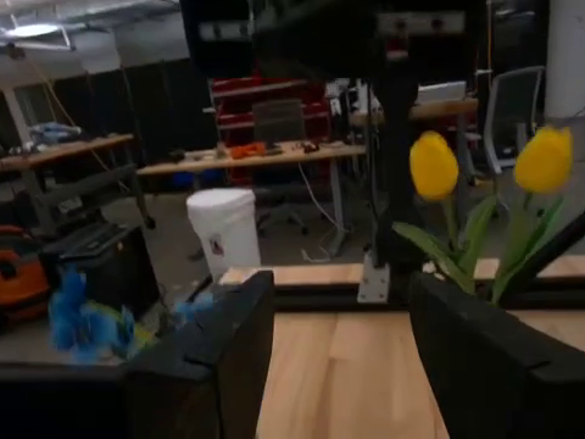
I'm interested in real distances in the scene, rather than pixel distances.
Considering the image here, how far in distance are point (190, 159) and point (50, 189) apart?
1.20 m

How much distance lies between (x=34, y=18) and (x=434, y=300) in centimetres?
601.7

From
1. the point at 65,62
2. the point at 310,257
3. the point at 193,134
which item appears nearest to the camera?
the point at 310,257

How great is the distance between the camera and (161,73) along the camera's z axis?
4.29 meters

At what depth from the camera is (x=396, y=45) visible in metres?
0.22

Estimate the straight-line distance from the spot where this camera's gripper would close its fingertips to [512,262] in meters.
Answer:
0.27

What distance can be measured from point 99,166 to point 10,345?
1878 millimetres

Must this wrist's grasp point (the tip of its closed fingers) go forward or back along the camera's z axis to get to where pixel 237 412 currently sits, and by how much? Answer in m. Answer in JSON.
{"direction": "back", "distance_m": 0.039}

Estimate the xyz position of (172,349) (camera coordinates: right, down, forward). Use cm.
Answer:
(-1.9, 2.1, 6.5)

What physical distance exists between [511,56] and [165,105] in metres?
4.18

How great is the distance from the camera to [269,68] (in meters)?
0.20

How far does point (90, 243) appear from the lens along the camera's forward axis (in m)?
2.33

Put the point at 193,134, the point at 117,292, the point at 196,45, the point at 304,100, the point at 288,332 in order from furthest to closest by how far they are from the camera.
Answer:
the point at 193,134 > the point at 304,100 > the point at 117,292 > the point at 288,332 > the point at 196,45

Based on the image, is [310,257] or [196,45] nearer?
[196,45]

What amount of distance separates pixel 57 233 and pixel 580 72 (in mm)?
6005

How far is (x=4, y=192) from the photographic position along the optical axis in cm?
330.4

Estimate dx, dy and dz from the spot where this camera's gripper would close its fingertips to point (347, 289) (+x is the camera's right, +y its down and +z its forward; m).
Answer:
(0.085, 0.107, 0.605)

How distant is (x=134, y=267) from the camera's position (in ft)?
7.95

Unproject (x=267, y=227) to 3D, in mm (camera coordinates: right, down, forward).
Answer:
(-219, 71, 3559)

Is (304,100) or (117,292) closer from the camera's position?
(117,292)

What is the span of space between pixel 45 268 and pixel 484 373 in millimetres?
2745

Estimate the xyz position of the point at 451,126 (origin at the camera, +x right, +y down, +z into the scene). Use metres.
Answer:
(1.039, -0.609, 2.522)

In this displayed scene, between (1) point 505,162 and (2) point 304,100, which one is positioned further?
(2) point 304,100

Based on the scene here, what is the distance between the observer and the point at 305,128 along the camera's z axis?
335.6 cm

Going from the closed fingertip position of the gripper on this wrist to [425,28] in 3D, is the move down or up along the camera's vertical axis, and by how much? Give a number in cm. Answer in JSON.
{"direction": "up", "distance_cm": 12.4}

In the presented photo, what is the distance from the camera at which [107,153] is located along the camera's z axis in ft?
12.48

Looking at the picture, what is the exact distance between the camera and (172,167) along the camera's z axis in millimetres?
3033
